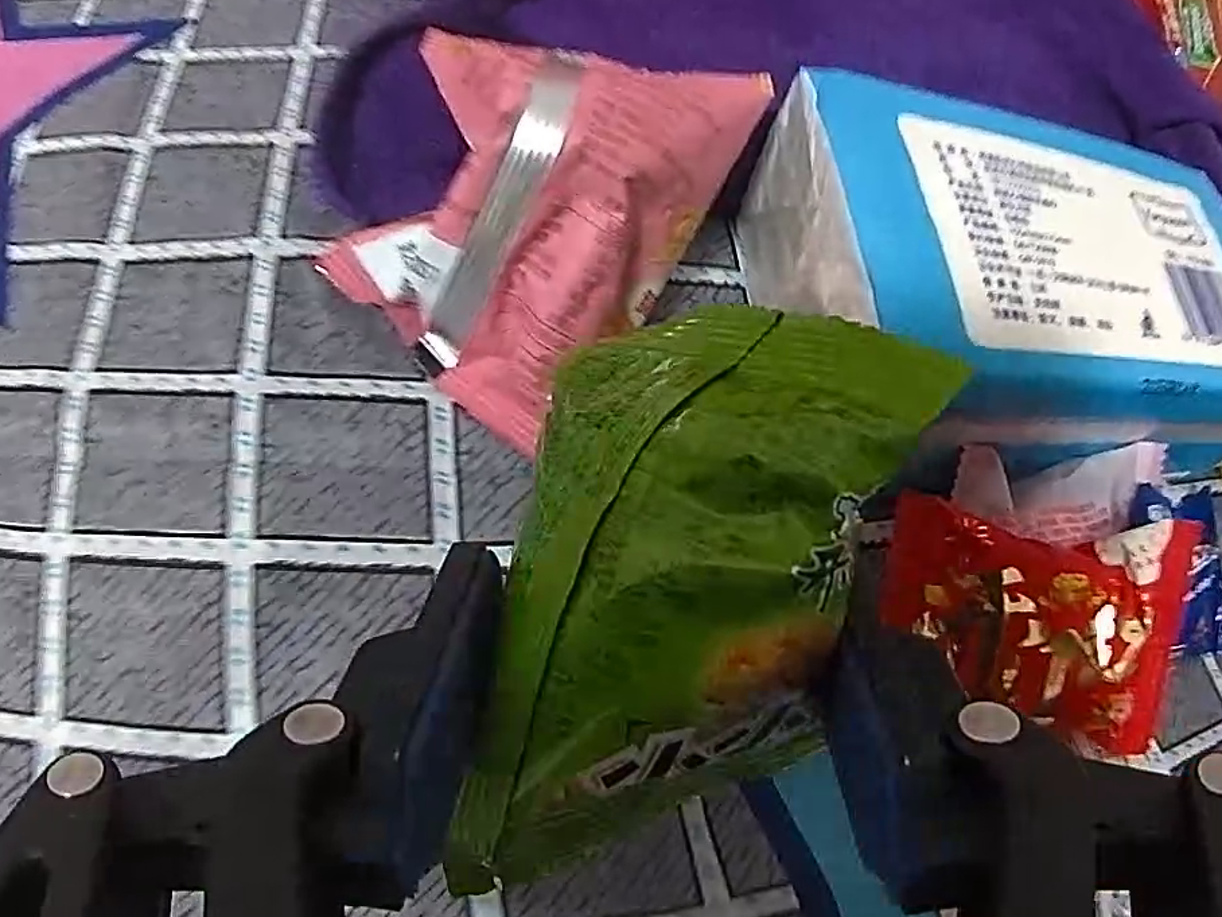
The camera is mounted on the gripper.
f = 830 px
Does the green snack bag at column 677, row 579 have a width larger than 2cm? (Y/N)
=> Y
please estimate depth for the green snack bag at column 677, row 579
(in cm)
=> 8.9cm
